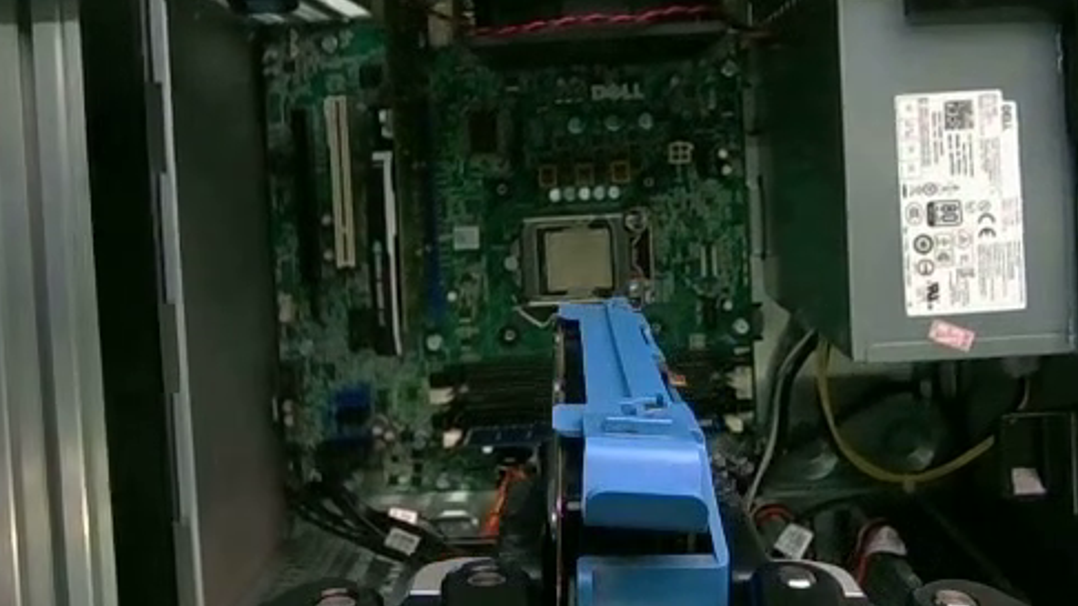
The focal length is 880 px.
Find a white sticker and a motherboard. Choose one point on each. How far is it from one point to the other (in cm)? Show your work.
White sticker: at (957, 138), depth ≈ 30.5 cm
Motherboard: at (460, 189), depth ≈ 44.9 cm
Gap in the image plane ≈ 19.1 cm
Depth gap = 44.9 − 30.5 = 14.4 cm
Distance = √(gap in the image plane² + depth gap²) = √(19.1² + 14.4²) = 23.9 cm
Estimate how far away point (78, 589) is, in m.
0.475
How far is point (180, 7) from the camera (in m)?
0.317
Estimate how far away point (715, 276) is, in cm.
44.8
